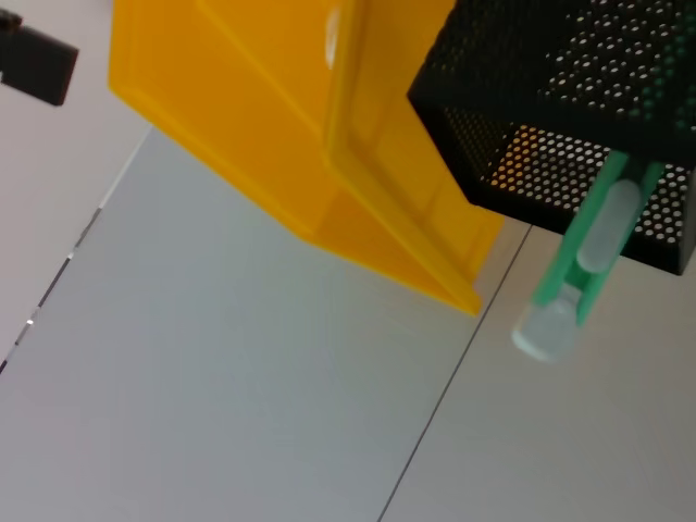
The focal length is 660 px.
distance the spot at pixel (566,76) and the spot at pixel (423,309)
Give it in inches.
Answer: 12 inches
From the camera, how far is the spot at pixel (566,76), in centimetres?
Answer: 15 centimetres
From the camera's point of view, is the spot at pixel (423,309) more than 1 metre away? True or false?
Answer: false
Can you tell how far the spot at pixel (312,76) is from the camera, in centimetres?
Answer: 39 centimetres
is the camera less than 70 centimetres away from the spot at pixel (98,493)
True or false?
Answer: true
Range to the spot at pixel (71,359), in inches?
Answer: 23 inches
